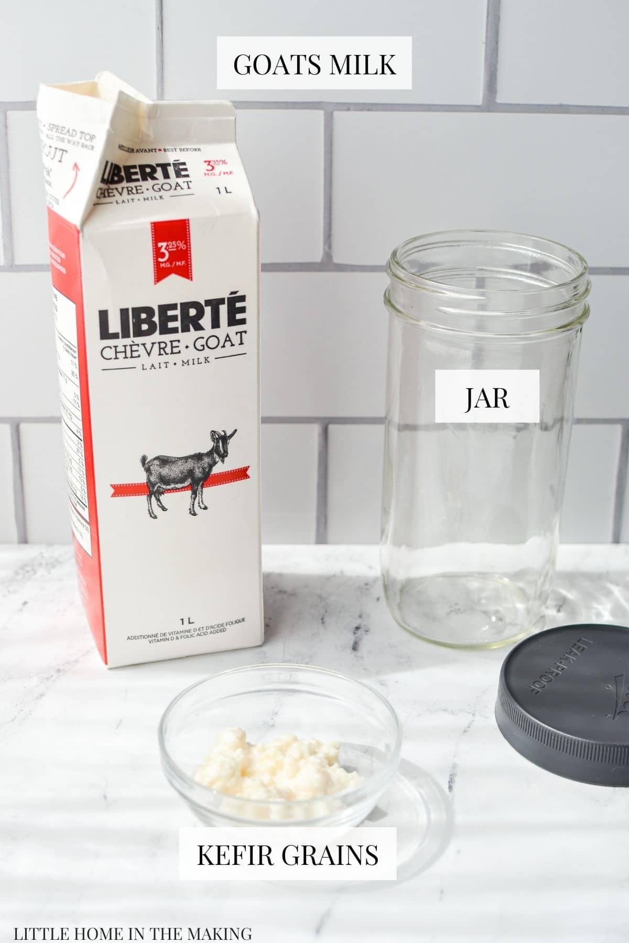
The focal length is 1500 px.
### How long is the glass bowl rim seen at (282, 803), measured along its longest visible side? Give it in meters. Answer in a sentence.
Measured end to end, the glass bowl rim seen at (282, 803) is approximately 0.088 m.

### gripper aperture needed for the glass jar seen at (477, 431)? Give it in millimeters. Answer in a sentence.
Side to side, the width of the glass jar seen at (477, 431) is about 82 mm.

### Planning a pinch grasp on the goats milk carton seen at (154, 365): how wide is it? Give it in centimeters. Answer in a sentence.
The real-world width of the goats milk carton seen at (154, 365) is close to 7.8 cm.

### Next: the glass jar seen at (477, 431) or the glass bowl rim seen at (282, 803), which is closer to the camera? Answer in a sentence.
Between the glass jar seen at (477, 431) and the glass bowl rim seen at (282, 803), the one that comes first in depth is the glass bowl rim.

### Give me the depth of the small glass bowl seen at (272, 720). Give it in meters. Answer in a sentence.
In this image, the depth of the small glass bowl seen at (272, 720) is roughly 0.606 m.

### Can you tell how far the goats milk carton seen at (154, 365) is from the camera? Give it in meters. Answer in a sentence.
Along the camera's viewing axis, the goats milk carton seen at (154, 365) is 0.588 m out.

